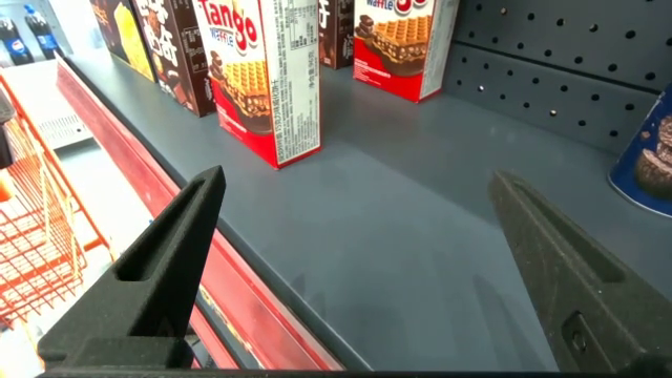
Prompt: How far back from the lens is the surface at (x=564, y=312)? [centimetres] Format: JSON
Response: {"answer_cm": 8.1}

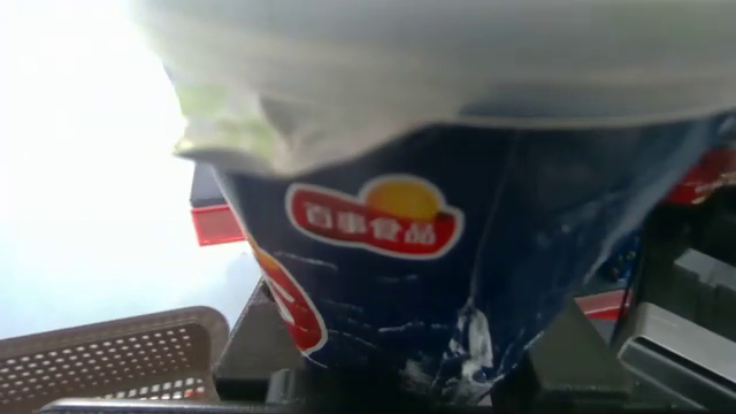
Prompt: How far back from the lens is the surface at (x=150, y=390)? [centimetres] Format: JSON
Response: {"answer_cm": 37.9}

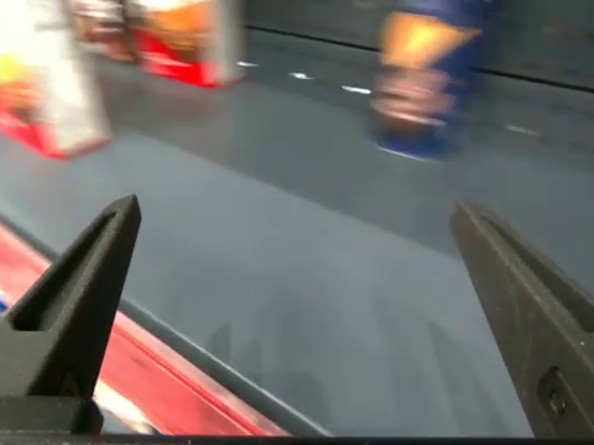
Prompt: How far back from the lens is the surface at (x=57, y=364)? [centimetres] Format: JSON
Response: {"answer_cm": 6.9}

